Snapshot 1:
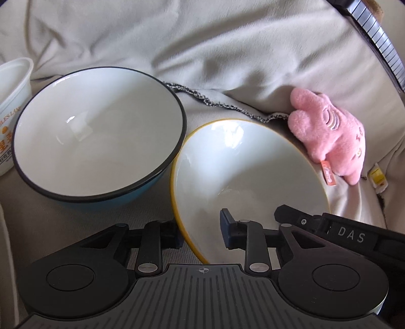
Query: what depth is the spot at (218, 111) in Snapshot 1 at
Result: 11.1 inches.
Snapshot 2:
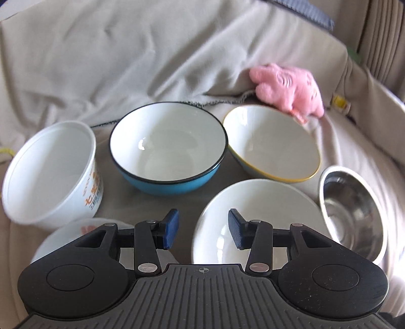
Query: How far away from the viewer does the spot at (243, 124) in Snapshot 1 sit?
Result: 6.7 inches.
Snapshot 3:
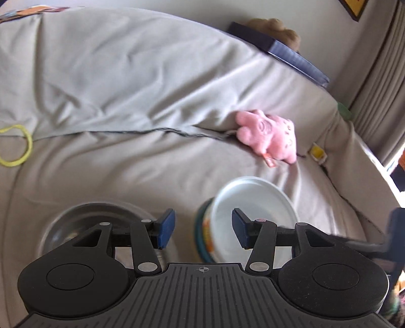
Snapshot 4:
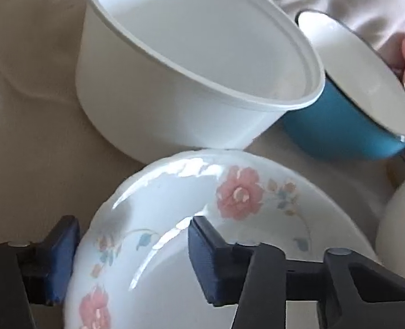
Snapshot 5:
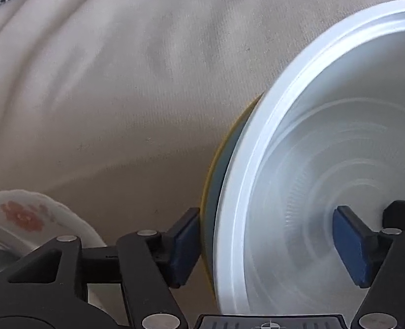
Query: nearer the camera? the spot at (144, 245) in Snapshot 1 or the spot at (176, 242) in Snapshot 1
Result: The spot at (144, 245) in Snapshot 1.
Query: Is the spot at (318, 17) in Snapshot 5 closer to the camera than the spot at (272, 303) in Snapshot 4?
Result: No.
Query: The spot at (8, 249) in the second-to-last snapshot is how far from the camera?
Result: 3.6 inches.
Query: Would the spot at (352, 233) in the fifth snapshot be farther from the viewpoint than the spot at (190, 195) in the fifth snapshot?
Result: No.
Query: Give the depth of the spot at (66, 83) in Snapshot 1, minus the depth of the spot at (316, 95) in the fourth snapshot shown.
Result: -3.5 inches.
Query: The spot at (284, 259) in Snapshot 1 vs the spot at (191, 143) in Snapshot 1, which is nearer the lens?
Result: The spot at (284, 259) in Snapshot 1.
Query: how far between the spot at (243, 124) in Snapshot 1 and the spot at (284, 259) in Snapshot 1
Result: 5.0 inches.
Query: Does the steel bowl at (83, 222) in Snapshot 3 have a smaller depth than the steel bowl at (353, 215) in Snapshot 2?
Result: Yes.
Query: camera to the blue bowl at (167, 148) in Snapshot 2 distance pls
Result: 11.1 inches.
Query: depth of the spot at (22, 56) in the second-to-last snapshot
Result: 9.9 inches.
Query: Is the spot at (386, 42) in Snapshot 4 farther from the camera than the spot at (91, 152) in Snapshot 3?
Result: Yes.
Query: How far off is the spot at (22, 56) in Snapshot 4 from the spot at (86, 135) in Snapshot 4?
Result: 3.0 inches.
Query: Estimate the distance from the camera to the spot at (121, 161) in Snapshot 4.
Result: 9.4 inches.
